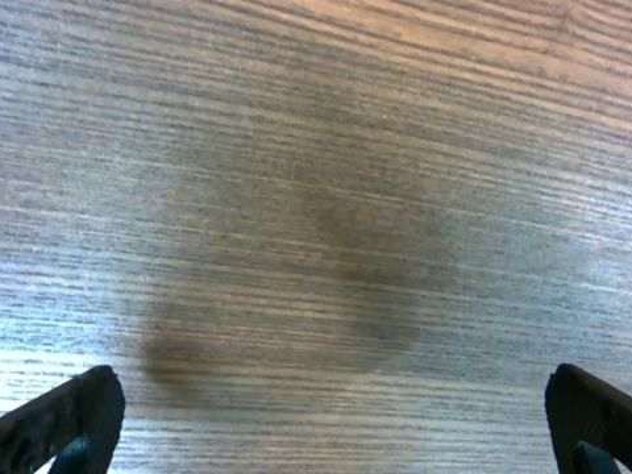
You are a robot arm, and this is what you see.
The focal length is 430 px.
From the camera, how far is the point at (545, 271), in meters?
0.123 m
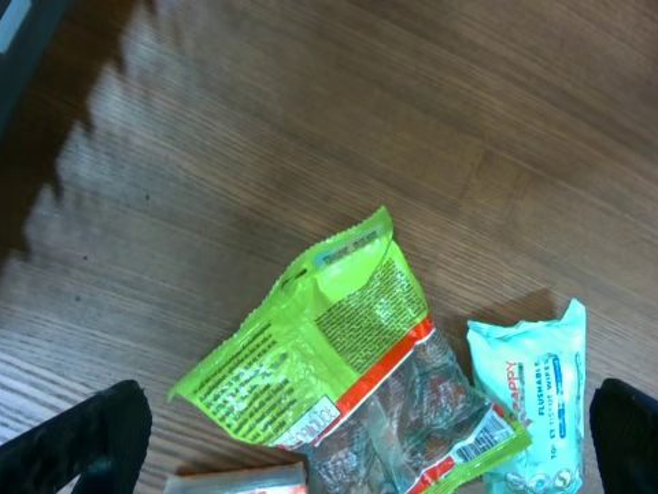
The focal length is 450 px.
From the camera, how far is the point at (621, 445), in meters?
0.079 m
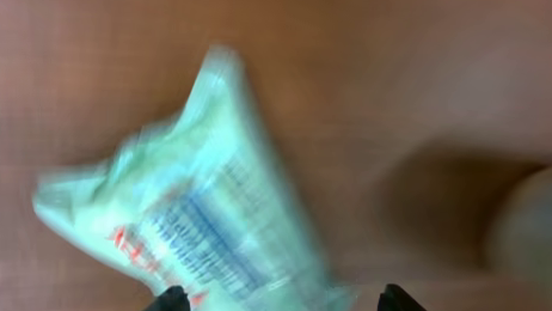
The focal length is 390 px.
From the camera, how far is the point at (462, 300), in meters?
0.215 m
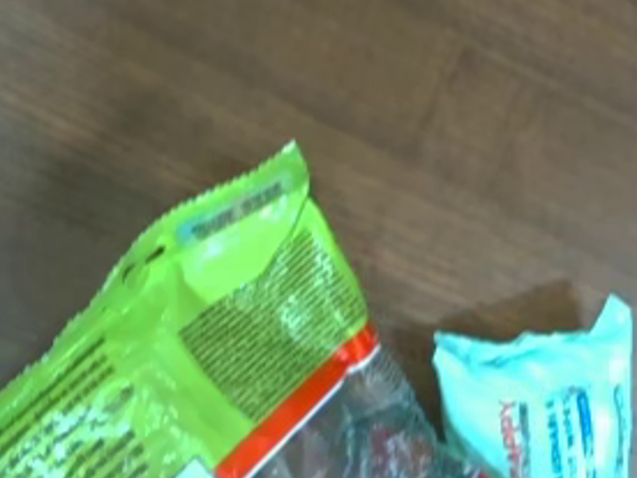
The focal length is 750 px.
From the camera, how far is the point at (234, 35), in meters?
0.263 m
